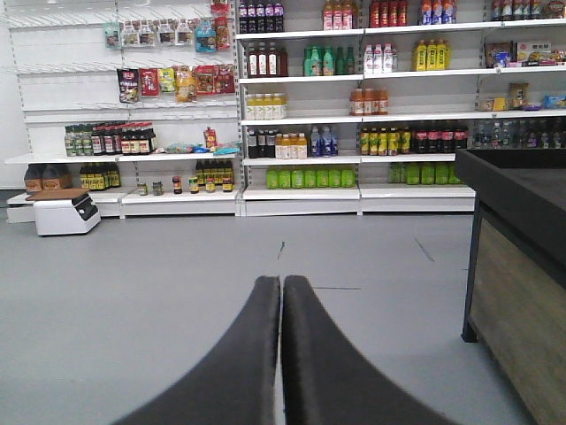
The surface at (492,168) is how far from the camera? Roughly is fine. It's 121 cm away.
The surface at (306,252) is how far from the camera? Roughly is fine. It's 259 cm away.
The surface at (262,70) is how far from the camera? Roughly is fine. It's 309 cm away.
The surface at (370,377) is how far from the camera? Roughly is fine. It's 7 cm away.
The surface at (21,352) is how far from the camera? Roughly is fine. It's 172 cm away.
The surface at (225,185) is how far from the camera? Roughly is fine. It's 337 cm away.
